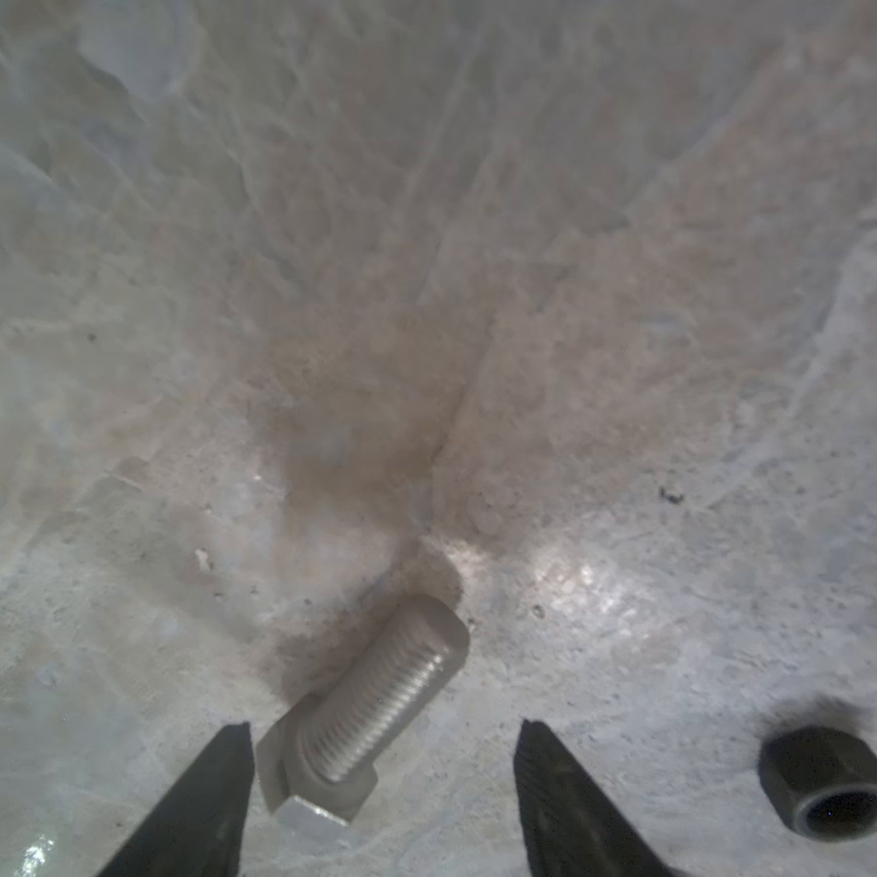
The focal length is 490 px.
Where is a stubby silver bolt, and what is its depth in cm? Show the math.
Location: (380, 695)
Edges: (278, 819), (436, 598)
Apparent size = √((436 − 278)² + (819 − 598)²) = 272 px
True size ≈ 5.2 cm
Distance = focal length × true size ÷ apparent size = 490 × 5.2 ÷ 272 = 9.4 cm
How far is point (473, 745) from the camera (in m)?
0.120
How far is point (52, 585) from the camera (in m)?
0.107
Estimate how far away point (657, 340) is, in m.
0.076
